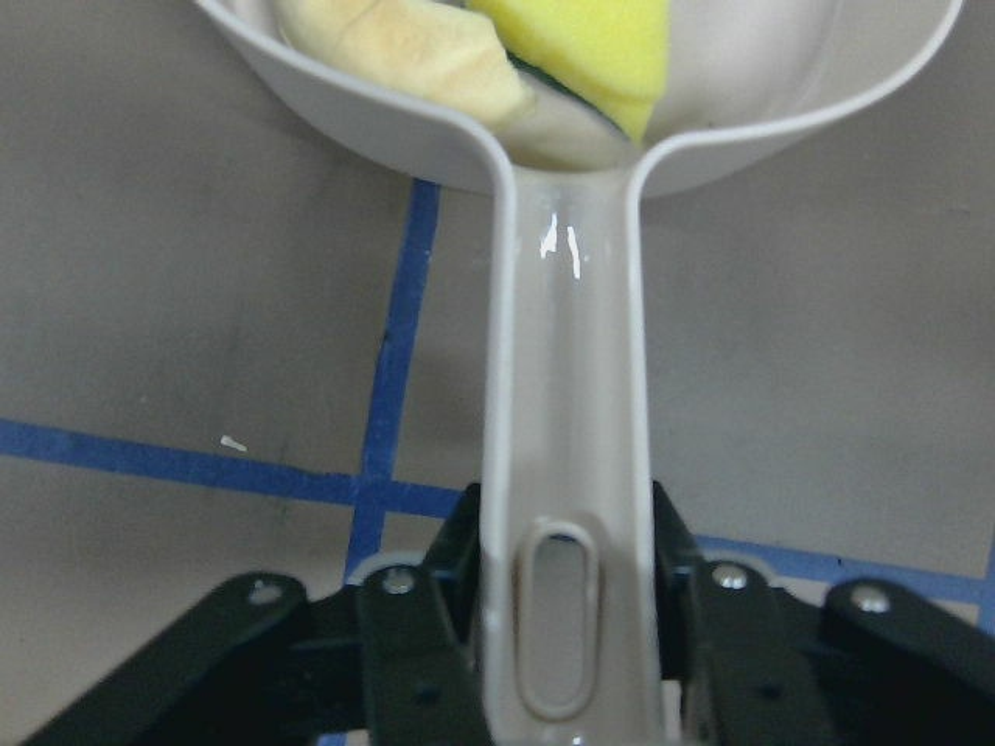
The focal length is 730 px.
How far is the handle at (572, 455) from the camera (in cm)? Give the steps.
Physical span ≈ 3.0 cm
Edges: (486, 459), (647, 452)
Span in pixels = √((647 - 486)² + (459 - 452)²) = 161 px
Distance = focal length · physical span / span in pixels = 730 · 3.0 / 161 = 13.6 cm
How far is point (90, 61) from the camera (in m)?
0.222
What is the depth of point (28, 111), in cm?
21.9
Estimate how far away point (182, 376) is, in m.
0.225
